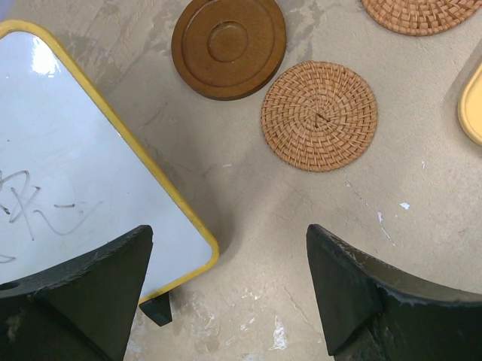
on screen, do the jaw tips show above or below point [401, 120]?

In the picture, the jaw tips are below point [401, 120].

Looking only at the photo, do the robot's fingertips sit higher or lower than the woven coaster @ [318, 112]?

The robot's fingertips are lower in the photo.

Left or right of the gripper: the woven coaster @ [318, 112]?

Pretty sure it's right.

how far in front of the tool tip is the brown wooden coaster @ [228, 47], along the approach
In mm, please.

199 millimeters in the pointing direction.

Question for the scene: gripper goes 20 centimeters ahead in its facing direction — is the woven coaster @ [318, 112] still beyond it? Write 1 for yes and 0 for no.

0

